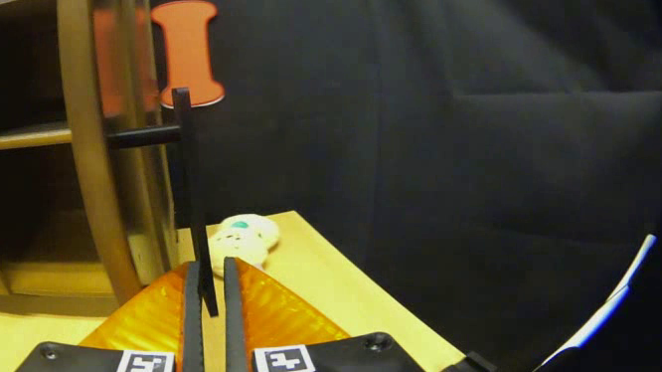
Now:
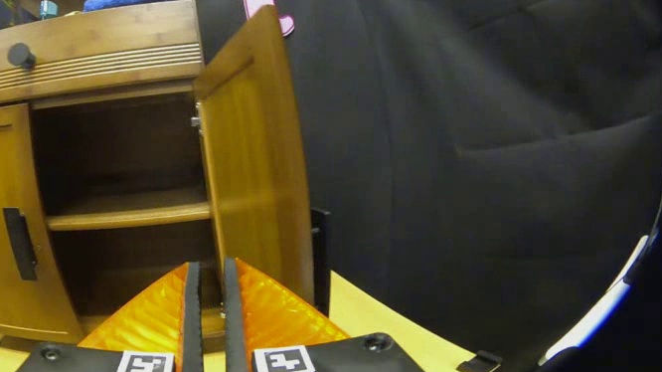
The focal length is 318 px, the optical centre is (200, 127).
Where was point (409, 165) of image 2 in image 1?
[398, 106]
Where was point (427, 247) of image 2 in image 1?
[417, 199]
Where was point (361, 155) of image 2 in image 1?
[345, 91]
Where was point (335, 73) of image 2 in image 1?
out of view
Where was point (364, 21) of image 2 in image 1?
out of view
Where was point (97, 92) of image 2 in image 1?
out of view
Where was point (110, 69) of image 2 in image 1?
out of view
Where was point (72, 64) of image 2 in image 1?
out of view
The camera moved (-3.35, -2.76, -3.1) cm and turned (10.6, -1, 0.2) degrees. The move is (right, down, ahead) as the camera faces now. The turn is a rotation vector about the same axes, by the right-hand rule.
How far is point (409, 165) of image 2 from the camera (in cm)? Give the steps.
Match in image 1: (398, 106)
Lens distortion: too large to triangulate
Depth by eye ≈ 36.8 cm
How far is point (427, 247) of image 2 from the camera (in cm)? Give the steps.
Match in image 1: (417, 199)
Lens distortion: too large to triangulate
Depth by eye ≈ 33.2 cm
